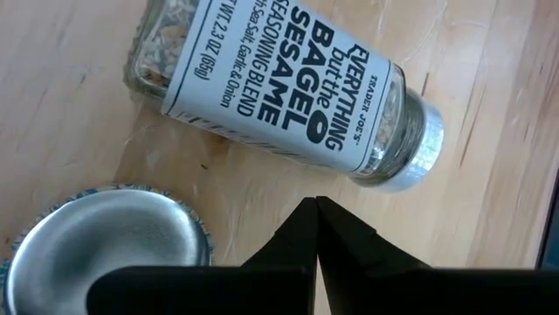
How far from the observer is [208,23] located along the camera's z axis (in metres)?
0.080

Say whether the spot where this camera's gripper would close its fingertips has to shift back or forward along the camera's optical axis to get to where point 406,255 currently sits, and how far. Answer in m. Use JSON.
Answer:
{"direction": "back", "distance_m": 0.048}

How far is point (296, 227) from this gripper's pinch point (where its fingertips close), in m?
0.035

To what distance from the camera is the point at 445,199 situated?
0.681 ft

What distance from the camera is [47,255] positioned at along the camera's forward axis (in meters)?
0.097

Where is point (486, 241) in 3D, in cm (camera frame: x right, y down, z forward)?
(17.4, 6.9, 23.8)

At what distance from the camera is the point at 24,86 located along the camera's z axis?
0.095m

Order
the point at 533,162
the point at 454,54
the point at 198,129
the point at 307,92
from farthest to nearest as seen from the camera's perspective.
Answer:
1. the point at 533,162
2. the point at 454,54
3. the point at 198,129
4. the point at 307,92

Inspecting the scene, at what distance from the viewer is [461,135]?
21.2cm

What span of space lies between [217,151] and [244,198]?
0.083ft

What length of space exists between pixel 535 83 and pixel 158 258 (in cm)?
34.2

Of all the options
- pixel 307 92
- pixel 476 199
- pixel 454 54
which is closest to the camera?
pixel 307 92

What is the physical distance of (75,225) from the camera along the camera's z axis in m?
0.099

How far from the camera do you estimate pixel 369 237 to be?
0.069 m

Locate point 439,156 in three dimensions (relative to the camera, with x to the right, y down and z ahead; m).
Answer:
(0.113, -0.003, 0.201)

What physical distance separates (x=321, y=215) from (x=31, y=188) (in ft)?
0.327

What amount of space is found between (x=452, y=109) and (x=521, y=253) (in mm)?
178

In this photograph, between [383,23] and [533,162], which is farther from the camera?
[533,162]

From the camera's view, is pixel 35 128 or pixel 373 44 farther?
pixel 373 44

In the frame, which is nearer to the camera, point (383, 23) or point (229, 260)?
point (229, 260)

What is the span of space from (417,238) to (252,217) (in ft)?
0.411

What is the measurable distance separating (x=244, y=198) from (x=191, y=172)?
2.8 cm

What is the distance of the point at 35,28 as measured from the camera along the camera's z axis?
0.095 metres

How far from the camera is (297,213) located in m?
0.085

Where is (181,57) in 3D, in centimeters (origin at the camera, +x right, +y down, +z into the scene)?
(-2.8, -2.9, 7.8)

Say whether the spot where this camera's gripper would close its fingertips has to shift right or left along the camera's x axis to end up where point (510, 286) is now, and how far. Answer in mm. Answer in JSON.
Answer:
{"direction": "right", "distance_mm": 18}

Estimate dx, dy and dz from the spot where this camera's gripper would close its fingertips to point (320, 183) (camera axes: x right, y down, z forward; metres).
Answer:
(0.011, -0.006, 0.044)
